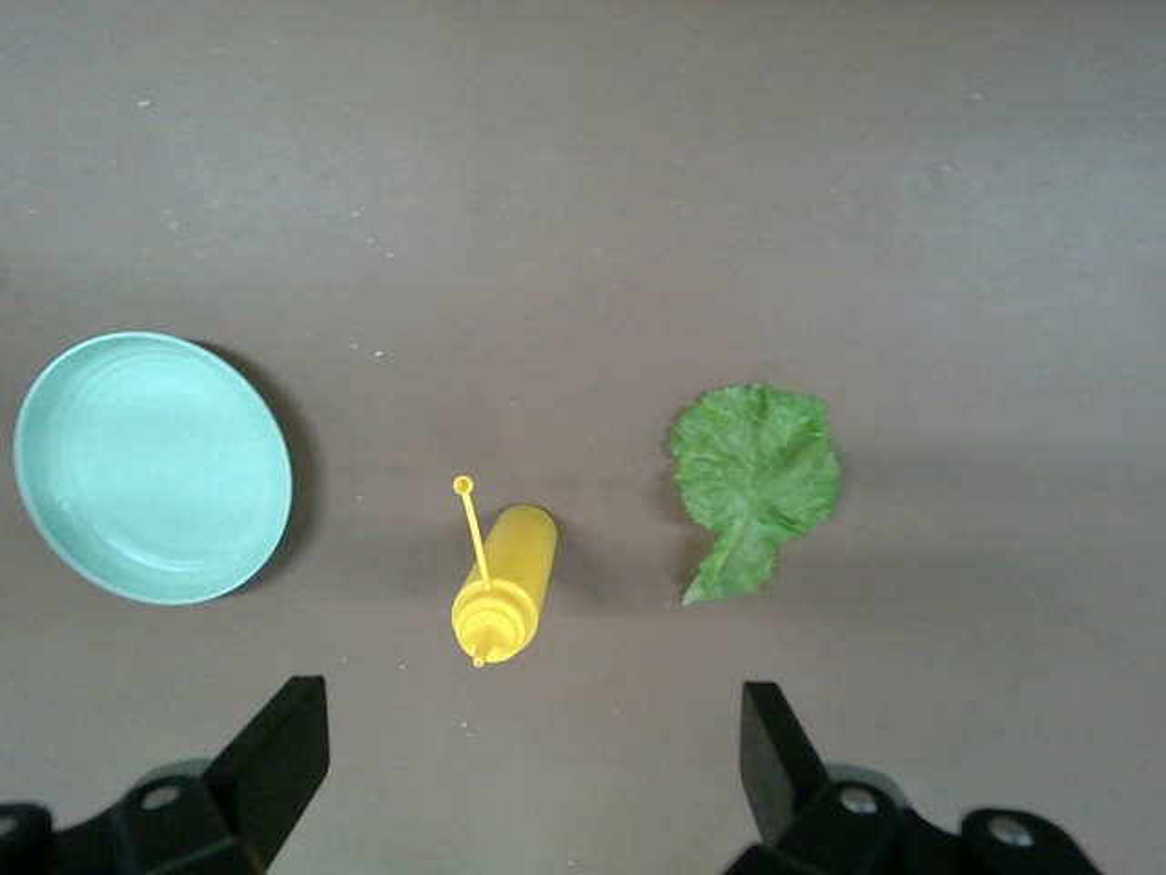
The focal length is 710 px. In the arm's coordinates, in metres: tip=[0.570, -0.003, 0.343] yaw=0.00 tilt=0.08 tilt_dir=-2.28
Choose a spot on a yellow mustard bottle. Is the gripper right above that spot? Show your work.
Yellow mustard bottle: pixel (503, 591)
Spot straight below the gripper: (593, 437)
Offset right in the picture ~ -0.044 m
Offset up in the picture ~ -0.060 m
Picture right, in the arm's axes = (cos(yaw), sin(yaw)) = (cos(0.00), sin(0.00)) = (1.000, 0.000)
Picture up, in the arm's axes = (-sin(yaw), cos(yaw)) = (0.000, 1.000)
Move = offset right * picture right + offset up * picture up = -0.044 * (1.000, 0.000) + (-0.060) * (0.000, 1.000) = (-0.044, -0.060) m
Target = tip + move = (0.570, -0.003) + (-0.044, -0.060) = (0.526, -0.063) m
Distance to move = sqrt((-0.044)**2 + (-0.060)**2) = 0.074 m
Lined up (within 0.02 m)? 0.074 >= 0.02, so no
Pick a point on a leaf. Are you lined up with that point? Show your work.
Leaf: pixel (758, 474)
Spot straight below the gripper: (593, 437)
Offset right in the picture ~ 0.115 m
Offset up in the picture ~ -0.025 m
Picture right, in the arm's axes = (cos(yaw), sin(yaw)) = (cos(0.00), sin(0.00)) = (1.000, 0.000)
Picture up, in the arm's axes = (-sin(yaw), cos(yaw)) = (0.000, 1.000)
Move = offset right * picture right + offset up * picture up = 0.115 * (1.000, 0.000) + (-0.025) * (0.000, 1.000) = (0.115, -0.025) m
Target = tip + move = (0.570, -0.003) + (0.115, -0.025) = (0.685, -0.028) m
Distance to move = sqrt(0.115**2 + (-0.025)**2) = 0.118 m
Lined up (within 0.02 m)? 0.118 >= 0.02, so no
